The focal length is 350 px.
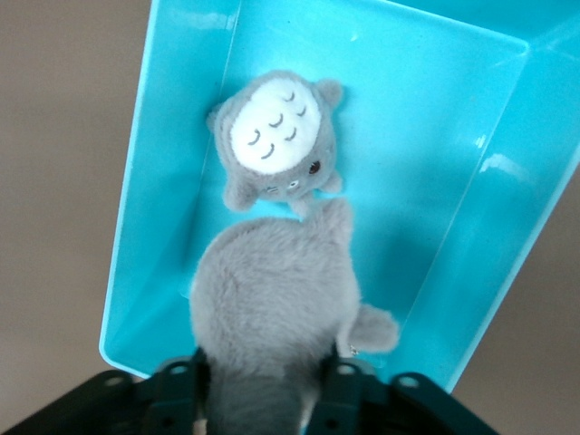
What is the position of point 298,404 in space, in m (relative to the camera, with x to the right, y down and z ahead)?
(0.002, 0.062, 0.117)

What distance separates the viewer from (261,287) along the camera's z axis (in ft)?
0.415

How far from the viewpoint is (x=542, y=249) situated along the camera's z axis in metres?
0.287

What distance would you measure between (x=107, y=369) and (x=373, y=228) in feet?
1.109

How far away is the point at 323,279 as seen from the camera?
0.426 feet

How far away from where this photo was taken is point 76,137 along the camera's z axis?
0.327 metres

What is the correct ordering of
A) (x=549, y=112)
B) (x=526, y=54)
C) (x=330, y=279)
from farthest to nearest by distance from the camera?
(x=526, y=54) > (x=549, y=112) > (x=330, y=279)

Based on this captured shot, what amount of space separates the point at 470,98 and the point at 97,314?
0.415m

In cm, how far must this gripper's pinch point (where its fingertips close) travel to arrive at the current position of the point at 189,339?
16.8

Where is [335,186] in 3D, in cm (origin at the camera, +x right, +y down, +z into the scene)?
(3.5, -2.9, 28.9)

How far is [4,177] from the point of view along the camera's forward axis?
13.82 inches

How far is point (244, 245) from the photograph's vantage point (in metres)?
0.134

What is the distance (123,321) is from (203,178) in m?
0.135

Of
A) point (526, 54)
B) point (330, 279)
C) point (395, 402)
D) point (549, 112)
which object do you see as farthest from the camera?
point (526, 54)

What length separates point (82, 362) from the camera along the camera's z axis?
1.311 feet

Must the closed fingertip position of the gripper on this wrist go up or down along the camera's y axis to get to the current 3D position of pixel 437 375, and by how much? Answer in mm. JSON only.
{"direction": "down", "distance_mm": 45}

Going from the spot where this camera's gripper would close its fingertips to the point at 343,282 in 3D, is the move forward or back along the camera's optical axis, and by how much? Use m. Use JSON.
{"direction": "back", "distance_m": 0.030}

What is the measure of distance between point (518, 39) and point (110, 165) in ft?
1.159

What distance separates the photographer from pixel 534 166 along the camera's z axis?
0.211 metres

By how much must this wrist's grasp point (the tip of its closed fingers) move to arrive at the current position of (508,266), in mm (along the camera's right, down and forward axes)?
(137, -36, 40)

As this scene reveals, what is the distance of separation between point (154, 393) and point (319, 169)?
18.5 centimetres

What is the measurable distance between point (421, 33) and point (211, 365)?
266 mm

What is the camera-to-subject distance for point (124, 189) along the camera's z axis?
223 mm

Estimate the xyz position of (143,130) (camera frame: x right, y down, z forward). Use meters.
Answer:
(-0.092, -0.057, 0.217)

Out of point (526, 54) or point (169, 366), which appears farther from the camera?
point (526, 54)

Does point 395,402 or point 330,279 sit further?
point 330,279

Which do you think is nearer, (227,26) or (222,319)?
(222,319)
